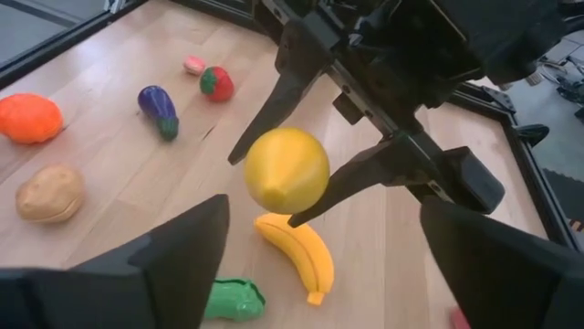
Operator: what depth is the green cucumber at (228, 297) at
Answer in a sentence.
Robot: The camera sees the green cucumber at (228, 297) at a depth of 23.2cm.
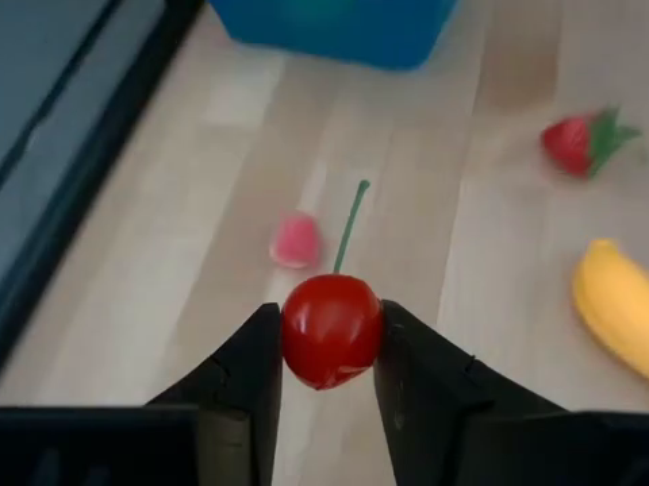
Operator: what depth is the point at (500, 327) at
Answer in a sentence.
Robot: The camera sees the point at (500, 327) at a depth of 23.0cm.
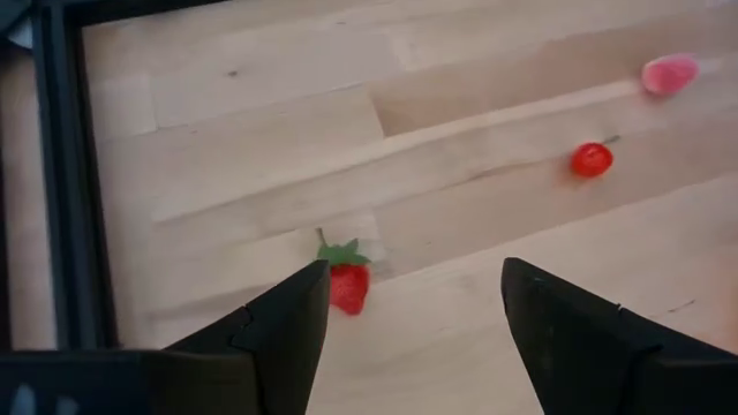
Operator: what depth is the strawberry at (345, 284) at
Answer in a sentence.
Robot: The camera sees the strawberry at (345, 284) at a depth of 21.6cm.
